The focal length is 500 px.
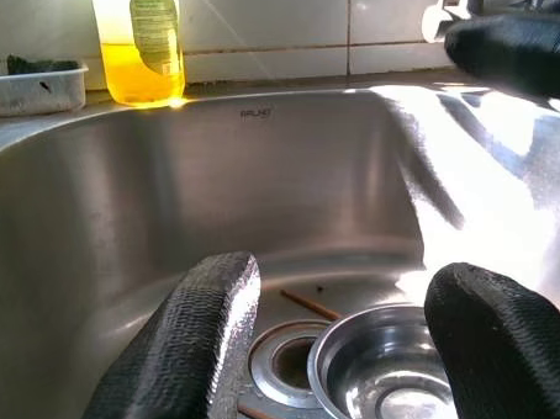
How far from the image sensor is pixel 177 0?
1.494ft

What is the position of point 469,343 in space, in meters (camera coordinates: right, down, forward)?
(0.031, 0.022, 0.080)

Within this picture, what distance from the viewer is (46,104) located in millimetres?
427

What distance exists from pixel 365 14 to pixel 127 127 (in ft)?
0.917

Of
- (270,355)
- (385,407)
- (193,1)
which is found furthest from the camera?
(193,1)

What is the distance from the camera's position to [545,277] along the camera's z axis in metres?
0.410

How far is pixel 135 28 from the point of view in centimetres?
43.1

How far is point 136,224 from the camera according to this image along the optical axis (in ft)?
1.513

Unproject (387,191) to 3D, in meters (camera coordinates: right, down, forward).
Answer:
(0.116, -0.019, 0.533)

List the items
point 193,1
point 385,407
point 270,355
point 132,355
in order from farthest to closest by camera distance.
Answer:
point 193,1 > point 270,355 > point 385,407 > point 132,355

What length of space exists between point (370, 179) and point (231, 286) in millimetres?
466

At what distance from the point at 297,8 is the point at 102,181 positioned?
265 mm

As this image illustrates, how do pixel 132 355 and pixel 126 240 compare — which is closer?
pixel 132 355

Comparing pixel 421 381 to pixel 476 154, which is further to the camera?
pixel 476 154

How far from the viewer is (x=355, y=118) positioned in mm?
512

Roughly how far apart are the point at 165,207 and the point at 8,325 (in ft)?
0.666

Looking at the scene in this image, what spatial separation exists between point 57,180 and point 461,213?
0.365m

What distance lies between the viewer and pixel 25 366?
11.96 inches

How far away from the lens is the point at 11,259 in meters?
0.321

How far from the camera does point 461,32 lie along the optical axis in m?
0.185

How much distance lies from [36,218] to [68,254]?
4.4 centimetres

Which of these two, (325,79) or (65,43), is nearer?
(65,43)

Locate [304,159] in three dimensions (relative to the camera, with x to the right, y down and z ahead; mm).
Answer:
(25, -51, 516)
